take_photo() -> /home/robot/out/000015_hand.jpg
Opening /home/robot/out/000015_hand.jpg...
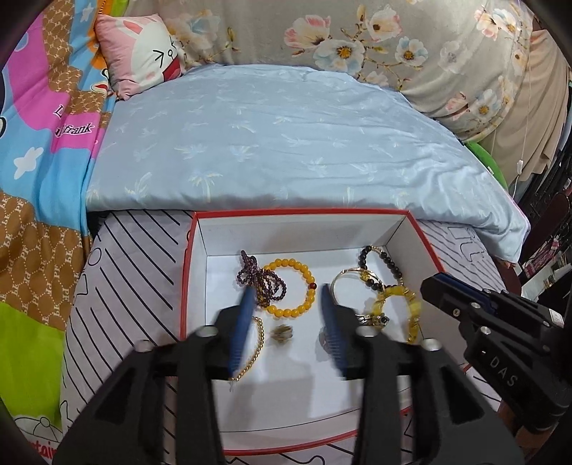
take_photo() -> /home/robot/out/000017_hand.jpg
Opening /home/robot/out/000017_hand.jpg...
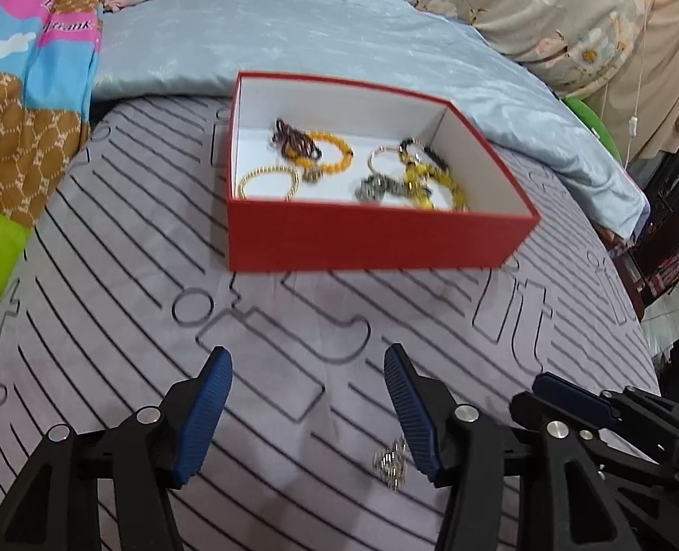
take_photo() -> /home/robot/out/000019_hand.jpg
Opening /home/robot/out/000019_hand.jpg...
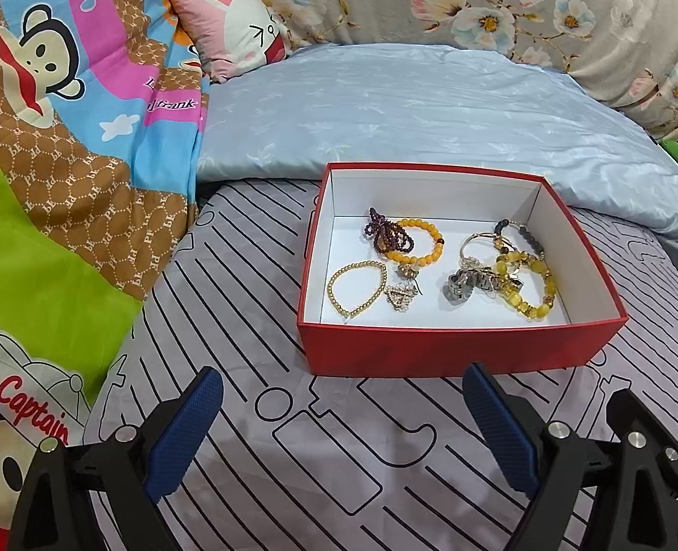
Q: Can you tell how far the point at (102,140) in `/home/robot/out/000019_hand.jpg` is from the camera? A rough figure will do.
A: about 0.31m
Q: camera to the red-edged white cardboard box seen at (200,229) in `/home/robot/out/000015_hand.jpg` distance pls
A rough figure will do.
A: about 0.19m
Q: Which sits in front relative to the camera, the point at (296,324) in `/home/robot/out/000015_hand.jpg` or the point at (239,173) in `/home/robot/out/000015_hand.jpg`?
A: the point at (296,324) in `/home/robot/out/000015_hand.jpg`
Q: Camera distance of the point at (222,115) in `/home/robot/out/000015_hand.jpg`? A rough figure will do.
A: about 0.38m
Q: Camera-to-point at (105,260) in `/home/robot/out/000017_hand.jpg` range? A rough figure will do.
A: about 0.18m
